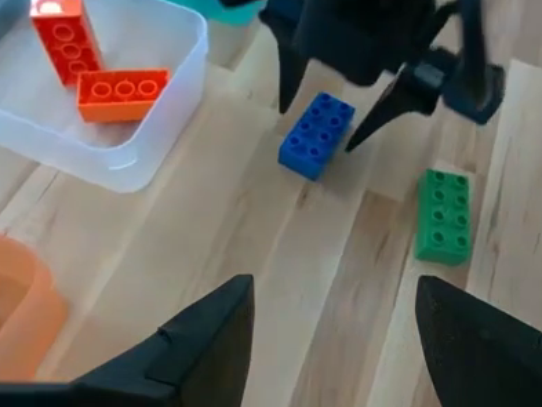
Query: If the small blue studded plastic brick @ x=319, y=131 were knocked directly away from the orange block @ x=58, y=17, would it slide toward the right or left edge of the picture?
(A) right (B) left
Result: A
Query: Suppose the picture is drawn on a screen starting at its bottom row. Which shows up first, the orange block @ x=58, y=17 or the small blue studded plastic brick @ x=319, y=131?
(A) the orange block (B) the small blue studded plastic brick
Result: B
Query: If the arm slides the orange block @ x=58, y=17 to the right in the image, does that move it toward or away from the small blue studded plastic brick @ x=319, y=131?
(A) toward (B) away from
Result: A
